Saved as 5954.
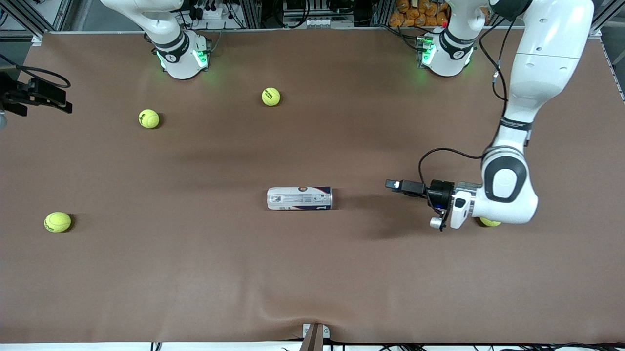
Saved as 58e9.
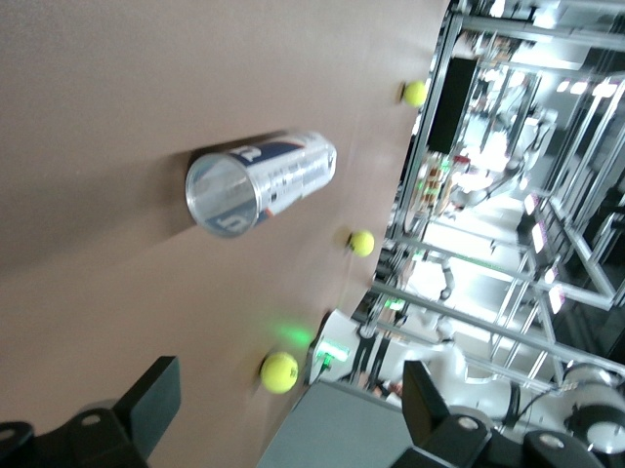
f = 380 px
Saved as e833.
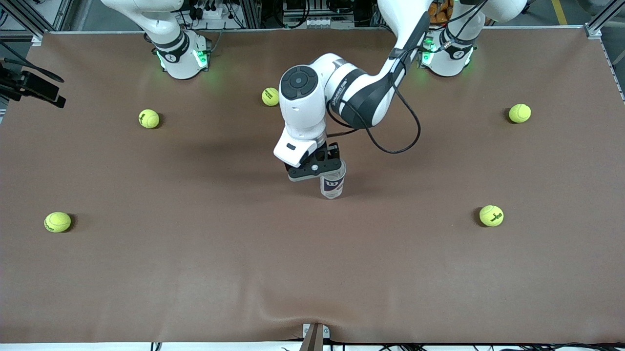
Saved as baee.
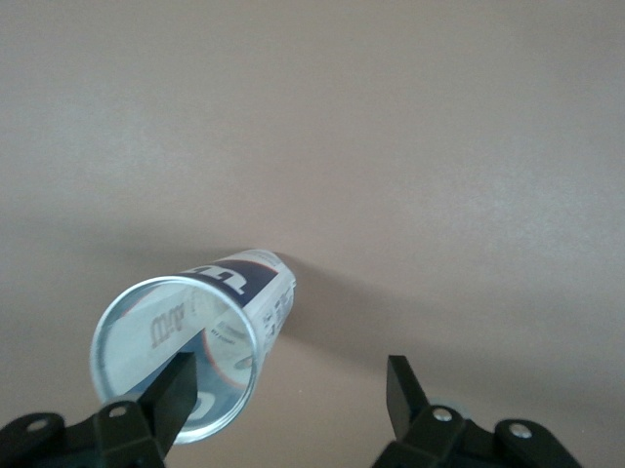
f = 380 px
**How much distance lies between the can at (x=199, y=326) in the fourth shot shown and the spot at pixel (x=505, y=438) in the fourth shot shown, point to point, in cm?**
roughly 21.7 cm

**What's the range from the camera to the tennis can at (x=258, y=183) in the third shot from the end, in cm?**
roughly 33.3 cm

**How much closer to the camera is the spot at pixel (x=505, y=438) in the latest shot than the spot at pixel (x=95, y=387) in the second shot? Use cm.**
21.2 cm

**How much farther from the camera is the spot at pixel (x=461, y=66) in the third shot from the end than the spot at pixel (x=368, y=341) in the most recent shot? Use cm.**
146.3 cm

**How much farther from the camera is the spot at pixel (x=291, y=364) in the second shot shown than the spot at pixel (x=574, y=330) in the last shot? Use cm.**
31.4 cm

